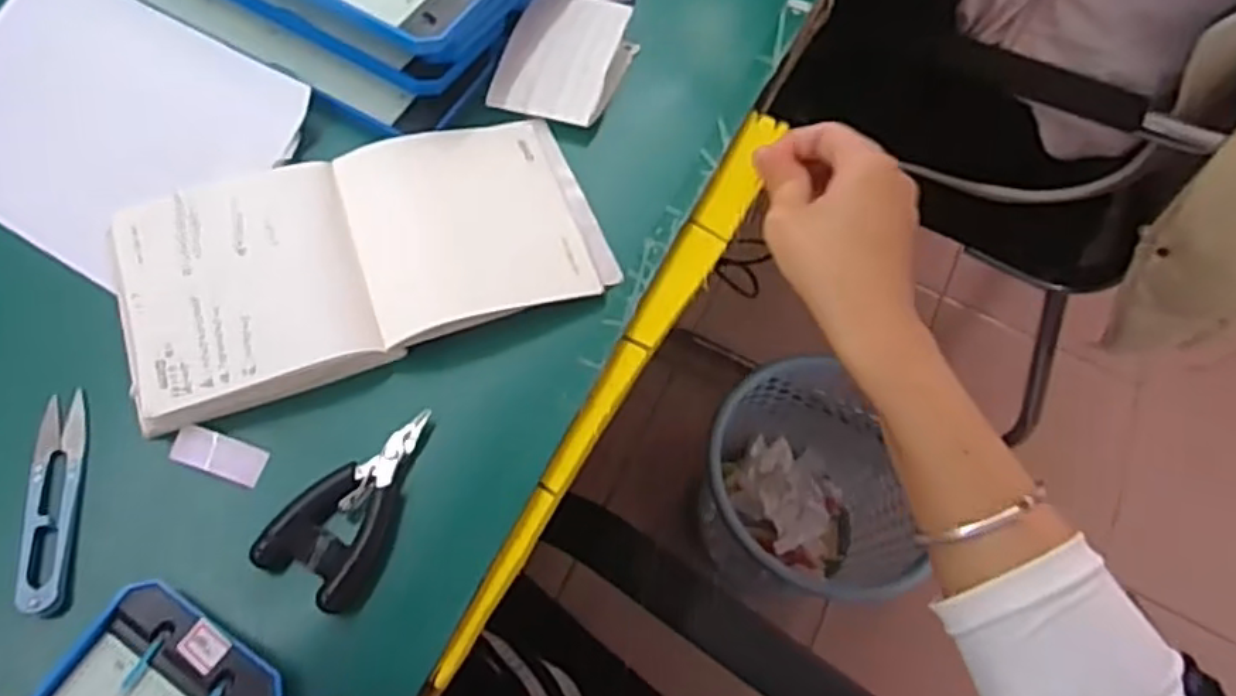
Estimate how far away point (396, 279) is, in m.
0.441
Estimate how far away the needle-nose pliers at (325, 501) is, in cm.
39.5
